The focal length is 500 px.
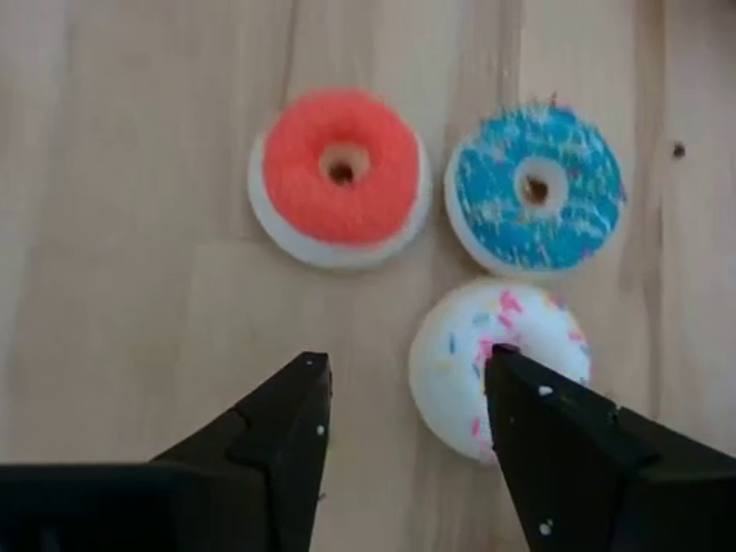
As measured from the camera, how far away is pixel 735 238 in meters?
0.154

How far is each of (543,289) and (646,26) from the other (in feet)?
0.303

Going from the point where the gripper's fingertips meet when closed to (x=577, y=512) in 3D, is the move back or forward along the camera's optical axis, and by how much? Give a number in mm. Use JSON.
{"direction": "back", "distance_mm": 39}

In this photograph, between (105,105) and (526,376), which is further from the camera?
(105,105)

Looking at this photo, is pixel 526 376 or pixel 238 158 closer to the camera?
pixel 526 376

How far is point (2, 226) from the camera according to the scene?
0.444 ft

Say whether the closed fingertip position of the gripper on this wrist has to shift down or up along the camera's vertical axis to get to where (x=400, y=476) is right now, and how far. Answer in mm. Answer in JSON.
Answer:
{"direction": "down", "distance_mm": 36}

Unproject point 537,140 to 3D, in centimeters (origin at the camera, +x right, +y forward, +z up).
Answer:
(4.5, 13.3, 3.6)

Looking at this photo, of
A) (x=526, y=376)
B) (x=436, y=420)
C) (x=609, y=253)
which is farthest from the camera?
(x=609, y=253)

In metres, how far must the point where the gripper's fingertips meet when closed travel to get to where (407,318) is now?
0.034

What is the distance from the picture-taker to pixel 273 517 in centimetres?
6.2

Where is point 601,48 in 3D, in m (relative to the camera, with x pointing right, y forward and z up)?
(0.073, 0.158, 0.072)

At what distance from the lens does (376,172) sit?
5.01 inches

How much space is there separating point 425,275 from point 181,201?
0.073m

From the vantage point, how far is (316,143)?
0.126 metres

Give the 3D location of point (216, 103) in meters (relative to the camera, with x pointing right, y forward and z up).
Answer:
(-0.044, 0.145, 0.050)

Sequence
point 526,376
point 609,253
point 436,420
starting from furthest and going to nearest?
1. point 609,253
2. point 436,420
3. point 526,376

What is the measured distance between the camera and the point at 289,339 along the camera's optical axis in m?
0.139

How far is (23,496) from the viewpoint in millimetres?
35

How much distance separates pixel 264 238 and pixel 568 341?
86 millimetres

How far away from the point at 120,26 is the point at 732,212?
0.193 metres

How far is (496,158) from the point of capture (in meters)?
0.132

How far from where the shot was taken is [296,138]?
0.413 ft

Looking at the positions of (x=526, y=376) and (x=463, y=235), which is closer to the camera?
(x=526, y=376)

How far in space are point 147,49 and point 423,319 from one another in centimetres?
11.3

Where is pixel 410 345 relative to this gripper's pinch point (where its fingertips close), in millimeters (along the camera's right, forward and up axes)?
(3, 32, -1)

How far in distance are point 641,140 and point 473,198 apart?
66 mm
